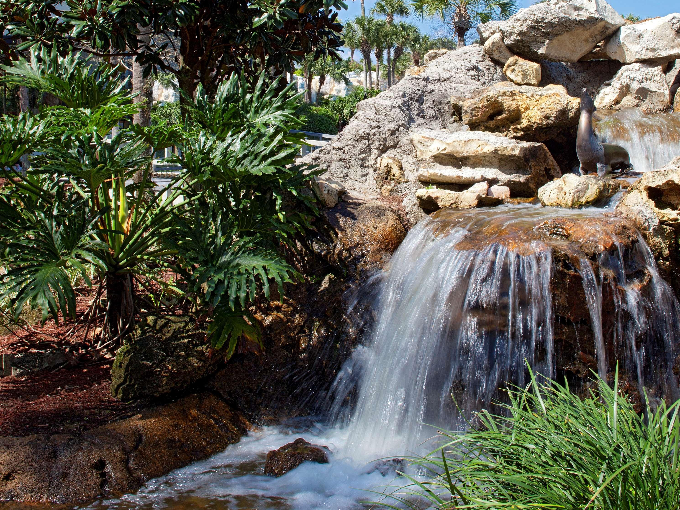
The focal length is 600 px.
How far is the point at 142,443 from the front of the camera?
16.1 feet

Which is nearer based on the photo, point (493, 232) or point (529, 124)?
point (493, 232)

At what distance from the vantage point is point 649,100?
9627 mm

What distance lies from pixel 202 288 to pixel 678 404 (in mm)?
4752

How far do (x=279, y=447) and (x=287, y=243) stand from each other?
1852 millimetres

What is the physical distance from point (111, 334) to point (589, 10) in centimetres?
847

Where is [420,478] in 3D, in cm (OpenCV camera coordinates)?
(63, 175, 468)

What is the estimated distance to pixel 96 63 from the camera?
7.19 metres

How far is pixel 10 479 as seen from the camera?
4396mm

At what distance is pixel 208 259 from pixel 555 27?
732 cm

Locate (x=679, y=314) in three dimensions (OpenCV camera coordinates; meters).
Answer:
(3.19, 0.56, 5.48)

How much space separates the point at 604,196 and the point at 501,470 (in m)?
4.88

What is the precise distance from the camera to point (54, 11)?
6.35m

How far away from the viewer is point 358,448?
5.18m

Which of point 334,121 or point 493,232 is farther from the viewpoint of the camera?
point 334,121

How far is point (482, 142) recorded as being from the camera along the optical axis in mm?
7302

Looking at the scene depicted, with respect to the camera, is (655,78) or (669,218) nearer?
(669,218)

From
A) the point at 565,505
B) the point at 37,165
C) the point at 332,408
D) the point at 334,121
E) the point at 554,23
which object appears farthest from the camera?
the point at 334,121

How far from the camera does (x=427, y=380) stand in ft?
17.5

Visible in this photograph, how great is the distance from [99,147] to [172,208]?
0.86m

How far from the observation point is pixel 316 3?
19.2 feet

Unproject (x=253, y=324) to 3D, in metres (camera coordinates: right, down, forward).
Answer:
(-0.73, 0.58, 5.13)

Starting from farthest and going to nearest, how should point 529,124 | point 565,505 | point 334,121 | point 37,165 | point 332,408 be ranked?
point 334,121, point 529,124, point 332,408, point 37,165, point 565,505
